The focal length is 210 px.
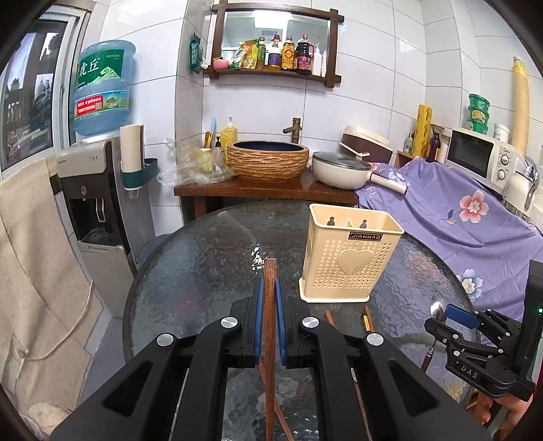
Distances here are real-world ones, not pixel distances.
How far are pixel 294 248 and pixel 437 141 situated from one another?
43.93 inches

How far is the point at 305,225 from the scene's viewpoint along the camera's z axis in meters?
0.592

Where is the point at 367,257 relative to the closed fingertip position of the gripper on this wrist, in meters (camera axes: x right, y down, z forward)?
(0.146, 0.010, 0.161)

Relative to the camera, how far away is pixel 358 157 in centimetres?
89.2

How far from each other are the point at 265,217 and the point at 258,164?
0.984 feet

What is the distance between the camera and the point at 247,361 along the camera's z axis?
0.205 feet

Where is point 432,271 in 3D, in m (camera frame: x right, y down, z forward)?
(0.431, 0.114, 0.426)

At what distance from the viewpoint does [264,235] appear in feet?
1.749

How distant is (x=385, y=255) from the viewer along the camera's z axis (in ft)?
0.953

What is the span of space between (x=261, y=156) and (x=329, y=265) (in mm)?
608

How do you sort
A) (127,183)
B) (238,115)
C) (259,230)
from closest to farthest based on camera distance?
(259,230)
(127,183)
(238,115)

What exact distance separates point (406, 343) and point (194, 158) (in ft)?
3.100

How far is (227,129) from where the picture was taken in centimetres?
105.0

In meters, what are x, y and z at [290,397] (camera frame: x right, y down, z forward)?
(0.025, 0.215, 0.199)

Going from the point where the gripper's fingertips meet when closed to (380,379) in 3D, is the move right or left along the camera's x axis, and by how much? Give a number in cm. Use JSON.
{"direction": "right", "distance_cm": 3.2}

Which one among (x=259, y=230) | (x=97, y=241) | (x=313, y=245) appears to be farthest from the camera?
(x=97, y=241)

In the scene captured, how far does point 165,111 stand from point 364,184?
93.5cm

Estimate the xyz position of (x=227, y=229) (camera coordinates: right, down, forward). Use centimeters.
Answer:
(-11.5, 0.3, 54.3)

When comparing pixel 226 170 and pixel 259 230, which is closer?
pixel 259 230

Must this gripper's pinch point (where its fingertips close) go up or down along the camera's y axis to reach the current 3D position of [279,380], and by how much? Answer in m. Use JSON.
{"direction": "down", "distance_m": 0.166}

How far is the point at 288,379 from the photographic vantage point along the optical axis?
0.734 ft

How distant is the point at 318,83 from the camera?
98.7cm

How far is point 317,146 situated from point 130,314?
123.8 centimetres

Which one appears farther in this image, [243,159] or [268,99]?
[268,99]

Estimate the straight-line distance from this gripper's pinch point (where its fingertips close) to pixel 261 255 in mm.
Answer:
331

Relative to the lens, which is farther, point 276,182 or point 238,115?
point 238,115

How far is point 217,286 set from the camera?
0.366 metres
